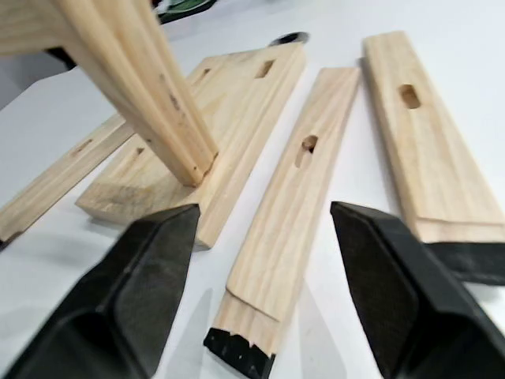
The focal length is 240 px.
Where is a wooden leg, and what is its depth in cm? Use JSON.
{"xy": [114, 39], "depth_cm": 9.8}
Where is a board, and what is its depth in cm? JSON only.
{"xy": [450, 205], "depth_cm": 12.2}
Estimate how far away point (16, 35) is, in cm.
9.3
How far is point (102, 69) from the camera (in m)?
0.099
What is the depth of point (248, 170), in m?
0.194
